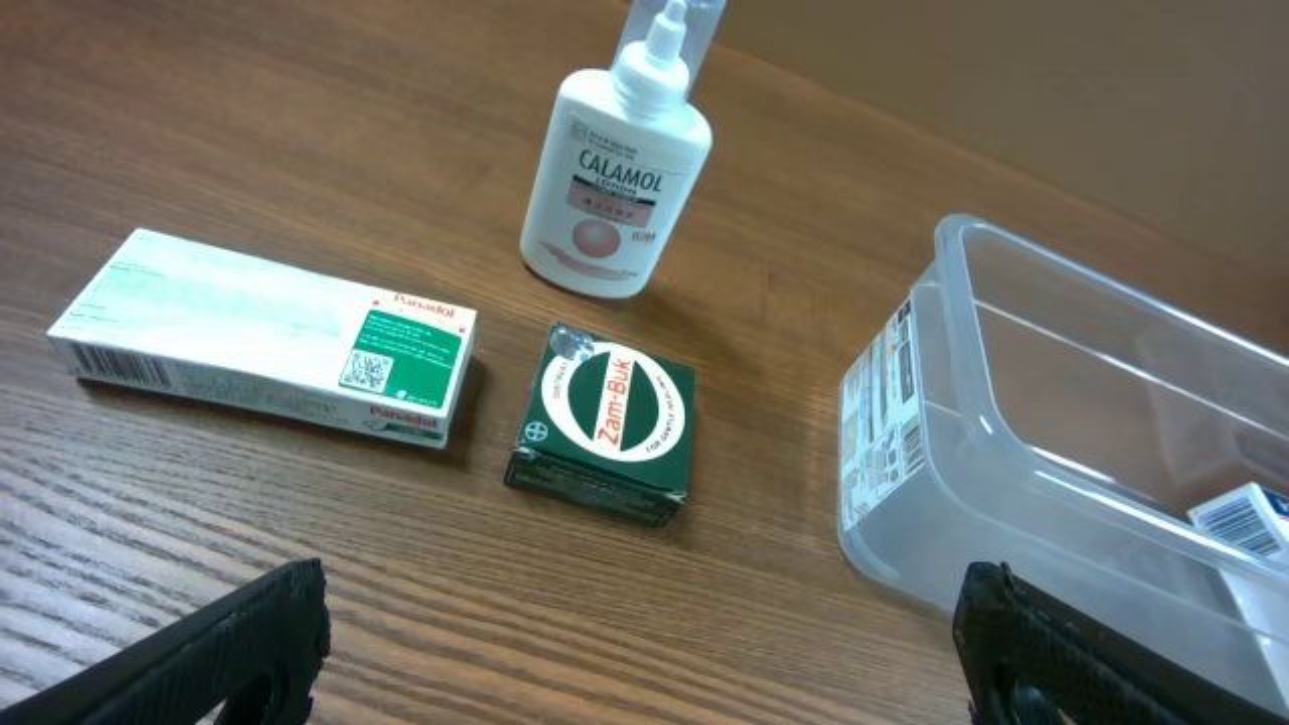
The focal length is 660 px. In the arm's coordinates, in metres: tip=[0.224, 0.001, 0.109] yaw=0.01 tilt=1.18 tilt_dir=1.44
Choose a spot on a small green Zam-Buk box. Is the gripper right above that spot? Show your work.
Small green Zam-Buk box: pixel (607, 433)
Spot straight below the gripper: below the image
Gap right in the image ≈ 0.020 m
Gap up in the image ≈ 0.096 m
Image right, in the arm's axes = (cos(yaw), sin(yaw)) = (cos(0.01), sin(0.01)) = (1.000, 0.010)
Image up, in the arm's axes = (-sin(yaw), cos(yaw)) = (-0.010, 1.000)
Move = gap right × image right + gap up × image up = 0.020 × (1.000, 0.010) + 0.096 × (-0.010, 1.000) = (0.019, 0.096) m
Target = tip + move = (0.224, 0.001) + (0.019, 0.096) = (0.243, 0.097) m
Distance to move = √(0.019² + 0.096²) = 0.098 m
Lined up (within 0.02 m)? 0.098 ≥ 0.02, so no
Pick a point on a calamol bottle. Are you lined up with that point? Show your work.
Calamol bottle: pixel (629, 137)
Spot straight below the gripper: below the image
Gap right in the image ≈ 0.007 m
Gap up in the image ≈ 0.186 m
Image right, in the arm's axes = (cos(yaw), sin(yaw)) = (cos(0.01), sin(0.01)) = (1.000, 0.010)
Image up, in the arm's axes = (-sin(yaw), cos(yaw)) = (-0.010, 1.000)
Move = gap right × image right + gap up × image up = 0.007 × (1.000, 0.010) + 0.186 × (-0.010, 1.000) = (0.005, 0.186) m
Target = tip + move = (0.224, 0.001) + (0.005, 0.186) = (0.229, 0.187) m
Distance to move = √(0.005² + 0.186²) = 0.186 m
Lined up (within 0.02 m)? 0.186 ≥ 0.02, so no
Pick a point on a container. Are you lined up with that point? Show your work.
Container: pixel (1058, 411)
Spot straight below the gripper: below the image
Gap right in the image ≈ 0.251 m
Gap up in the image ≈ 0.158 m
Image right, in the arm's axes = (cos(yaw), sin(yaw)) = (cos(0.01), sin(0.01)) = (1.000, 0.010)
Image up, in the arm's axes = (-sin(yaw), cos(yaw)) = (-0.010, 1.000)
Move = gap right × image right + gap up × image up = 0.251 × (1.000, 0.010) + 0.158 × (-0.010, 1.000) = (0.249, 0.161) m
Target = tip + move = (0.224, 0.001) + (0.249, 0.161) = (0.473, 0.162) m
Distance to move = √(0.249² + 0.161²) = 0.297 m
Lined up (within 0.02 m)? 0.297 ≥ 0.02, so no
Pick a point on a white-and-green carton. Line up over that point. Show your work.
White-and-green carton: pixel (204, 323)
Spot straight below the gripper: below the image
Gap right in the image ≈ -0.115 m
Gap up in the image ≈ 0.108 m
Image right, in the arm's axes = (cos(yaw), sin(yaw)) = (cos(0.01), sin(0.01)) = (1.000, 0.010)
Image up, in the arm's axes = (-sin(yaw), cos(yaw)) = (-0.010, 1.000)
Move = gap right × image right + gap up × image up = -0.115 × (1.000, 0.010) + 0.108 × (-0.010, 1.000) = (-0.116, 0.107) m
Target = tip + move = (0.224, 0.001) + (-0.116, 0.107) = (0.108, 0.108) m
Distance to move = √((-0.116)² + 0.107²) = 0.158 m
Lined up before the move (within 0.02 m)? 0.158 ≥ 0.02, so no
